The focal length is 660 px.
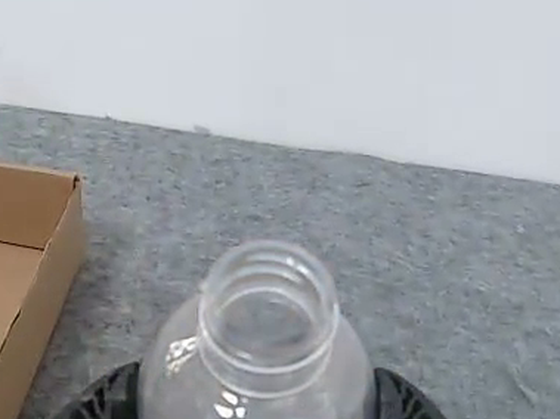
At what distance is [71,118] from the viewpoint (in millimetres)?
503

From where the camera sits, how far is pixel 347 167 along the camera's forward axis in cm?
50.7

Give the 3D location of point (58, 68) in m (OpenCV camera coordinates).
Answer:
(-0.160, -0.102, 0.490)

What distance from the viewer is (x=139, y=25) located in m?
0.472

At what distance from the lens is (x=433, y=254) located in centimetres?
43.4

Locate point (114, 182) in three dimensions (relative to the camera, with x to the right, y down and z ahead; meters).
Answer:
(-0.111, -0.018, 0.447)

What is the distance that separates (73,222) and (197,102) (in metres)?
0.183

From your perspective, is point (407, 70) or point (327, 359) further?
point (407, 70)

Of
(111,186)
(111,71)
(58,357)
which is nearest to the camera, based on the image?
(58,357)

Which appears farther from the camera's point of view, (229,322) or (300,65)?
(300,65)

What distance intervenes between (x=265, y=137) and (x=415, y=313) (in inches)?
7.82

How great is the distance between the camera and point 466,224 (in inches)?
18.38

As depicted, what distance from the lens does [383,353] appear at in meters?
0.356

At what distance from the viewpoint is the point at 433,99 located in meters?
0.499

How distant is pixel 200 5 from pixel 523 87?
0.238m

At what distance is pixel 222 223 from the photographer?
42.7 centimetres

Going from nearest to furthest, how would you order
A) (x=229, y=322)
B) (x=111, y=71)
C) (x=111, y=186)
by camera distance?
(x=229, y=322) < (x=111, y=186) < (x=111, y=71)

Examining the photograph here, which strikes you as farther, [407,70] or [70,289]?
[407,70]

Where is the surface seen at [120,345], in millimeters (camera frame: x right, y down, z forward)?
(-81, 69, 333)

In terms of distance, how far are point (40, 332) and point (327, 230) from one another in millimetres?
197

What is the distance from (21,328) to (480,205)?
0.334 m

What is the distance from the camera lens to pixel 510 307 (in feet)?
1.319

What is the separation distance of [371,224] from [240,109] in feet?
0.450
